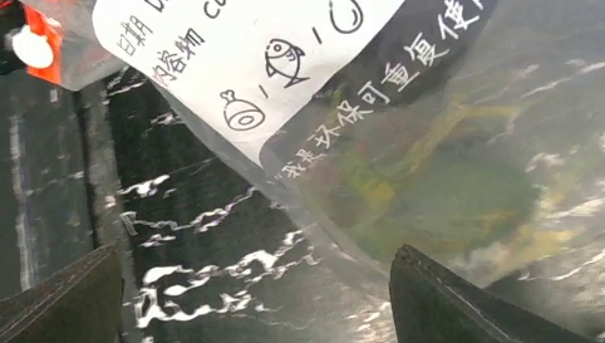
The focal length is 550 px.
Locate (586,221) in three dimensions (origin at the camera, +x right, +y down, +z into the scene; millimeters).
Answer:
(145, 26, 289)

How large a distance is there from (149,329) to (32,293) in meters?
0.29

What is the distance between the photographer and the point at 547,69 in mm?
307

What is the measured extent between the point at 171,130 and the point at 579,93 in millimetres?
260

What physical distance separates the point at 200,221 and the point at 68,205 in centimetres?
12.6

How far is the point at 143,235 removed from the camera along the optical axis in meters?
0.39

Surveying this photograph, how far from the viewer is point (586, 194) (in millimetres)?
291

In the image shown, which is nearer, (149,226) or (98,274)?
(98,274)

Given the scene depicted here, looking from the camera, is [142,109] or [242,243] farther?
[142,109]

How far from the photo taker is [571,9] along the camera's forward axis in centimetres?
30.7

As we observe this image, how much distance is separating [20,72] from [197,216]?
22.8cm

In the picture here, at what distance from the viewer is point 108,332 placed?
130mm

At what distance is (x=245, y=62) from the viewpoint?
123 mm

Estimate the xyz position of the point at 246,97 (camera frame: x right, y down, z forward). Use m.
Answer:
(-0.014, -0.018, 0.130)

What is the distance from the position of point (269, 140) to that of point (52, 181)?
0.35 meters

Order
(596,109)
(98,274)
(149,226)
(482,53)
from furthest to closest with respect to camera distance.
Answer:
(149,226), (482,53), (596,109), (98,274)

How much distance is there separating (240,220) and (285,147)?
22.4 centimetres

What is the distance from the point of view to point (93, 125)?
424 mm

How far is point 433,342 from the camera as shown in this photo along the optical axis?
4.42 inches

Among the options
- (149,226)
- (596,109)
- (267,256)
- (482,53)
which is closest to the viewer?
(596,109)

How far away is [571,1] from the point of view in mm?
308

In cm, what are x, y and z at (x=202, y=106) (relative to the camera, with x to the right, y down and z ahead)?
(-2.4, -1.6, 13.1)

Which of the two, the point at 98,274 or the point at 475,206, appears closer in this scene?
the point at 98,274
